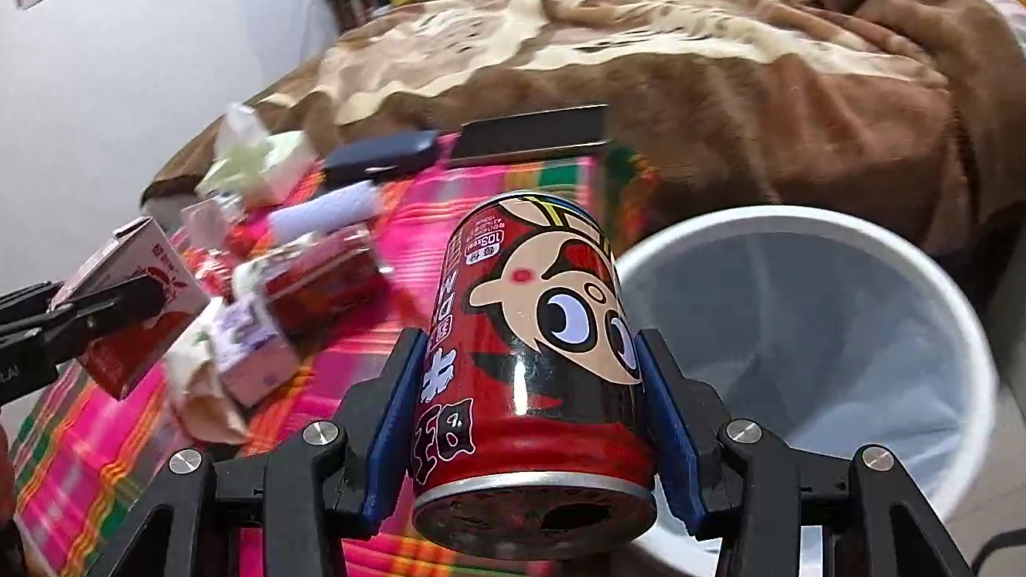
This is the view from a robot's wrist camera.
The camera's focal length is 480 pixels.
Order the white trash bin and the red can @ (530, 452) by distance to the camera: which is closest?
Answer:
red can
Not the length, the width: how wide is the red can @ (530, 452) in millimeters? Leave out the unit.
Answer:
46
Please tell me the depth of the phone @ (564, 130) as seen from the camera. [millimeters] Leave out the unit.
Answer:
440
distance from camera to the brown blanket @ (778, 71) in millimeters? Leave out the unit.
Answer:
559
